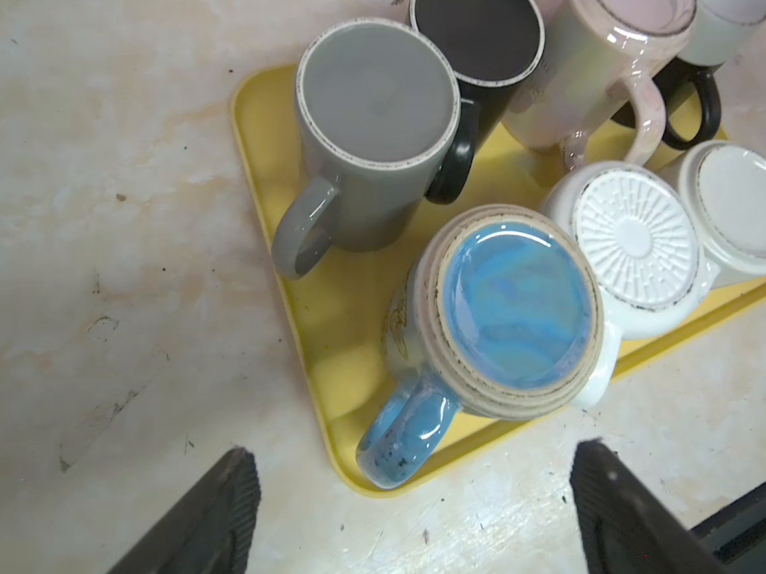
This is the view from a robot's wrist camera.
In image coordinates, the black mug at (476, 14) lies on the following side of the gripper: right.
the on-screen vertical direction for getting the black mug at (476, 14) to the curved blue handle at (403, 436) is down
